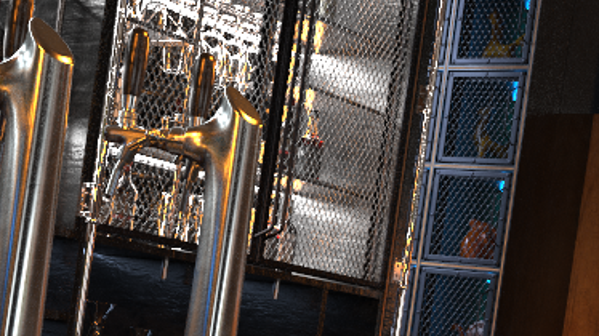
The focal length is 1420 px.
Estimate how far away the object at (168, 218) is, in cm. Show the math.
Opposite edges: (166, 192), (166, 238)
True size ≈ 15.9 cm
Size in pixels = 238 - 192 = 46 px
Depth = focal length × true size / size in pixels = 1420 × 15.9 / 46 = 490.8 cm
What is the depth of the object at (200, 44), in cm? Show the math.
Opposite edges: (201, 6), (196, 74)
True size ≈ 23.5 cm
Size in pixels = √((201 - 196)² + (74 - 6)²) = 68 px
Depth = focal length × true size / size in pixels = 1420 × 23.5 / 68 = 490.7 cm
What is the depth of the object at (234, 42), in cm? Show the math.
Opposite edges: (238, 5), (240, 91)
True size ≈ 29.3 cm
Size in pixels = √((240 - 238)² + (91 - 5)²) = 86 px
Depth = focal length × true size / size in pixels = 1420 × 29.3 / 86 = 483.8 cm
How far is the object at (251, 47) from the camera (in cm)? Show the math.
Opposite edges: (254, 12), (242, 92)
True size ≈ 28.0 cm
Size in pixels = √((254 - 242)² + (92 - 12)²) = 81 px
Depth = focal length × true size / size in pixels = 1420 × 28.0 / 81 = 490.9 cm
